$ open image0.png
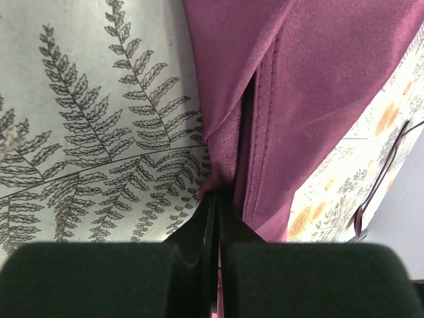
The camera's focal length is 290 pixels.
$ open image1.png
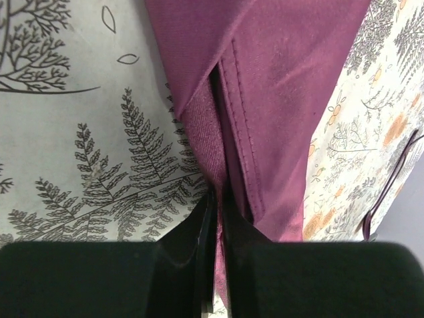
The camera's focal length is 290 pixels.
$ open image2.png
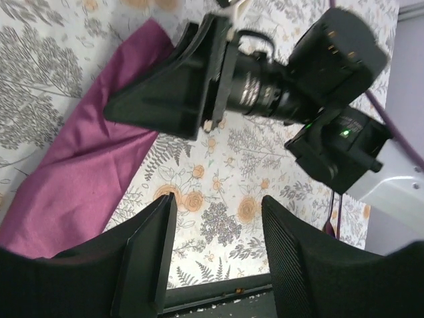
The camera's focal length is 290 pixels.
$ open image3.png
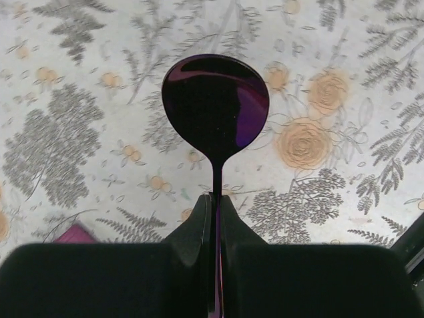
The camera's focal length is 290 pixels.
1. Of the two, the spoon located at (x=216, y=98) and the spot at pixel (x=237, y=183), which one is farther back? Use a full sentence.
Comparing how far the spoon located at (x=216, y=98) and the spot at pixel (x=237, y=183) are from the camera, the farther is the spot at pixel (x=237, y=183).
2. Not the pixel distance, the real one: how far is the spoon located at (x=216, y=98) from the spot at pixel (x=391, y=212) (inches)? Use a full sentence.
The spot at pixel (x=391, y=212) lies at a distance from the spoon located at (x=216, y=98) of about 7.5 inches.
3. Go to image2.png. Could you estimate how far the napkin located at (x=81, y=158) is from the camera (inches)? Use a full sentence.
The range from the camera to the napkin located at (x=81, y=158) is 10.8 inches.
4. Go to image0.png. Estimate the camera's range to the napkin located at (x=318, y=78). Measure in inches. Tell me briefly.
The depth of the napkin located at (x=318, y=78) is 5.0 inches.
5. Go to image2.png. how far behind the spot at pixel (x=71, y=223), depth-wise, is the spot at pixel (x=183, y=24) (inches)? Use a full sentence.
The camera's distance to the spot at pixel (x=183, y=24) is greater than its distance to the spot at pixel (x=71, y=223) by 3.2 inches.
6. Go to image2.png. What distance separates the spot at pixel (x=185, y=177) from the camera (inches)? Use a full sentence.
From the lens, the spot at pixel (x=185, y=177) is about 14.6 inches away.
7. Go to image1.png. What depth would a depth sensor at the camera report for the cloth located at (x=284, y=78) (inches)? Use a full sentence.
The camera is separated from the cloth located at (x=284, y=78) by 5.4 inches.
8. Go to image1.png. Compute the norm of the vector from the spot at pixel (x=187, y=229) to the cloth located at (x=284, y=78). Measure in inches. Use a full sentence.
The estimated distance from the cloth located at (x=284, y=78) to the spot at pixel (x=187, y=229) is 3.4 inches.
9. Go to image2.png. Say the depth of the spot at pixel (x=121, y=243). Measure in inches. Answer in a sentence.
The camera's distance to the spot at pixel (x=121, y=243) comes out to 3.2 inches.
